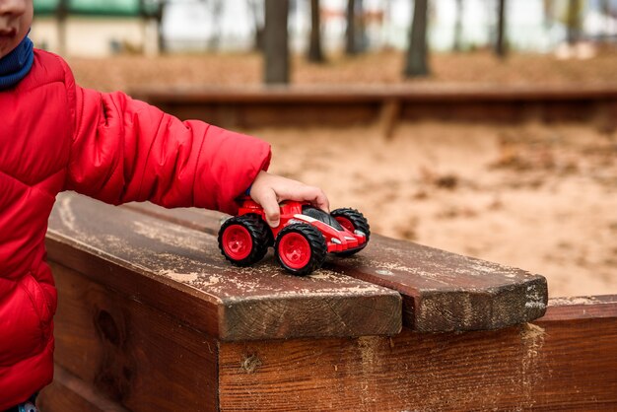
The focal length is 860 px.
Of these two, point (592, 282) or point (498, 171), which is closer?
point (592, 282)

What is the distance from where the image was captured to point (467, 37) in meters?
55.8

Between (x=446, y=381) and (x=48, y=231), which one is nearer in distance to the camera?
(x=446, y=381)

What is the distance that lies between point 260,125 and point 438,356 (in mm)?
6413

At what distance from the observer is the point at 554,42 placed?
58906 millimetres

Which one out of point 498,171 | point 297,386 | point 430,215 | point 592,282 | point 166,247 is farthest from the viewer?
point 498,171

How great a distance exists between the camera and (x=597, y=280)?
3.64 meters

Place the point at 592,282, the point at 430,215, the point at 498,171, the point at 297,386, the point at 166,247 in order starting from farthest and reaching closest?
1. the point at 498,171
2. the point at 430,215
3. the point at 592,282
4. the point at 166,247
5. the point at 297,386

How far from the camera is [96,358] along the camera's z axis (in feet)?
7.02

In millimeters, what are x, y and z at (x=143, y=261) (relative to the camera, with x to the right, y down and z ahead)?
(-359, 121, 1876)

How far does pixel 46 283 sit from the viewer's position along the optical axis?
1.77m

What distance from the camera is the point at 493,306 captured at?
1.64 meters

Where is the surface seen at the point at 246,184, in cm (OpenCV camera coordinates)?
(-13, -4, 182)

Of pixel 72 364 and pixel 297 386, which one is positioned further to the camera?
pixel 72 364

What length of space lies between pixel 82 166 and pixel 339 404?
716 mm

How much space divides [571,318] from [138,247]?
0.99 metres

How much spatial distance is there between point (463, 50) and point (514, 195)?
35.0m

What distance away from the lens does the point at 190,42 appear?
189 feet

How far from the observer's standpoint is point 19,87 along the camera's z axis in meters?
1.68

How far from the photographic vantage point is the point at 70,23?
38500 millimetres

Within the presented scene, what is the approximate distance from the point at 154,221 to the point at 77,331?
39cm

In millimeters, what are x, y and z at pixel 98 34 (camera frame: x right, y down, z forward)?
(-9777, -7991, 40031)

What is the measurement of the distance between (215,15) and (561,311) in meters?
48.2
